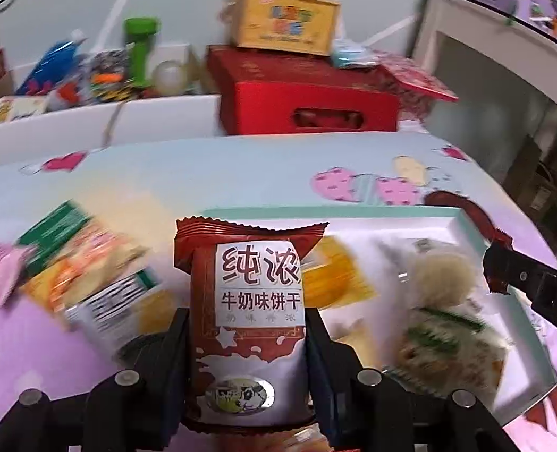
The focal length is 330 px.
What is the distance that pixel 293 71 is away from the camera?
544 millimetres

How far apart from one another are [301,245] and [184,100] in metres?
0.351

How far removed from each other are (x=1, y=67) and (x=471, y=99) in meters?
1.441

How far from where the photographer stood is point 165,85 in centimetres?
45.1

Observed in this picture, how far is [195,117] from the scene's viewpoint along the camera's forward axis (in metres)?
0.423

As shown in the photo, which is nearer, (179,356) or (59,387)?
(179,356)

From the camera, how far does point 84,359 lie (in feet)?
0.598

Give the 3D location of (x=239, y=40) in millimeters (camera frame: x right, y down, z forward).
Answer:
(-68, -365, 566)

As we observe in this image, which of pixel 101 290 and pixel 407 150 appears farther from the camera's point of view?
pixel 407 150

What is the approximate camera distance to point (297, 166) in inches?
15.53

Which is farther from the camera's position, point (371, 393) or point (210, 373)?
point (210, 373)

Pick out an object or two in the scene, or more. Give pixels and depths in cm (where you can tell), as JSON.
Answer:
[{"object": "green-white snack", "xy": [447, 336], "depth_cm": 21.3}, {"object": "red-and-white milk biscuit packet", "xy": [249, 325], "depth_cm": 10.1}, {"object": "tray", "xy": [532, 336]}, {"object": "yellow carry box", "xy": [285, 20], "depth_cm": 55.7}]

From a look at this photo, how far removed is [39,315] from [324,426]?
22.7 centimetres

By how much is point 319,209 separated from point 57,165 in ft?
0.991

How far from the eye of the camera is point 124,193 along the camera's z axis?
0.306 meters

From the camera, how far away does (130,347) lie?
0.584ft

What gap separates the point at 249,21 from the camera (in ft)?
1.762

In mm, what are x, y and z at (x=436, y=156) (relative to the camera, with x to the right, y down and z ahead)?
(255, -111, 475)
